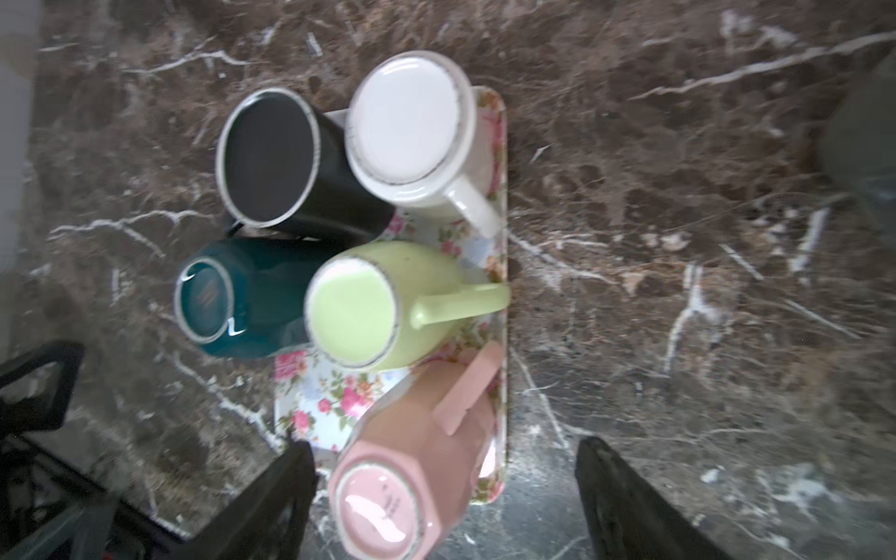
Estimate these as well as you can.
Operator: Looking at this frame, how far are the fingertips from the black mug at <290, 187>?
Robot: 0.16 m
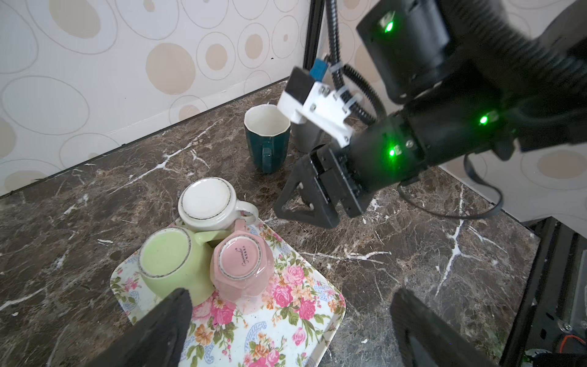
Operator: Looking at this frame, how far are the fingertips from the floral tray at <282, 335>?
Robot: 0.24 m
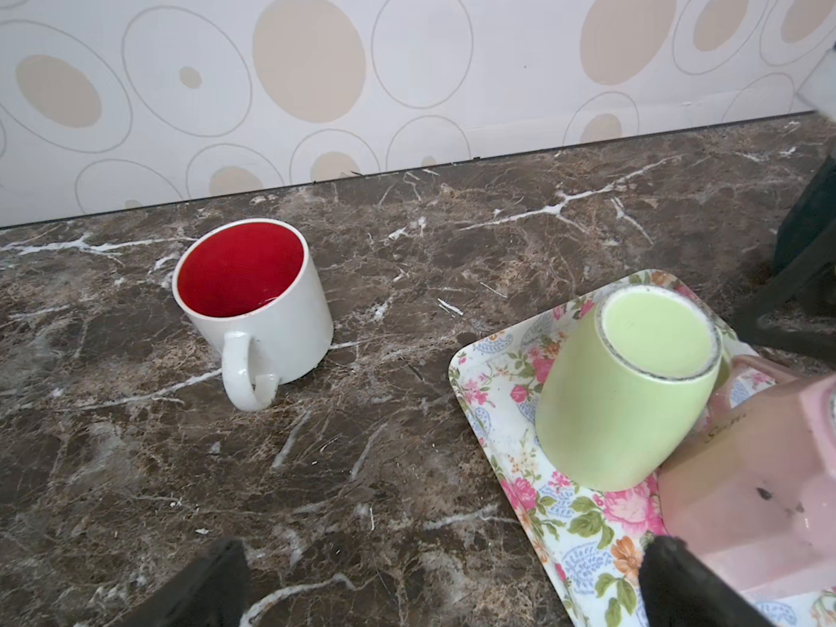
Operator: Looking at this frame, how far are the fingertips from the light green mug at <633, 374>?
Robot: 0.13 m
